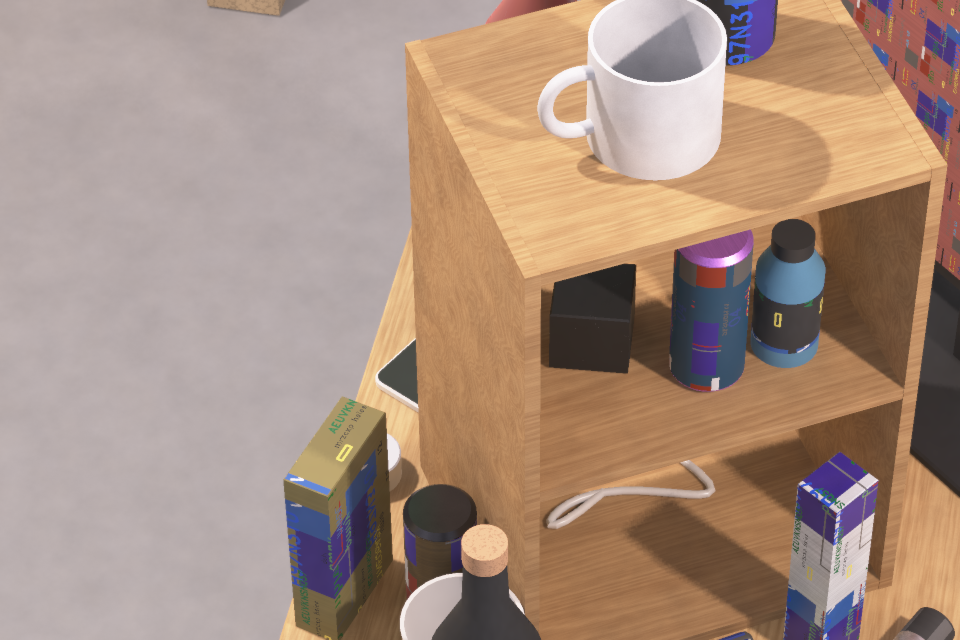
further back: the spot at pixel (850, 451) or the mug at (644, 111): spot at pixel (850, 451)
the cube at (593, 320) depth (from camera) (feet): 7
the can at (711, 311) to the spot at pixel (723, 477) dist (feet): 1
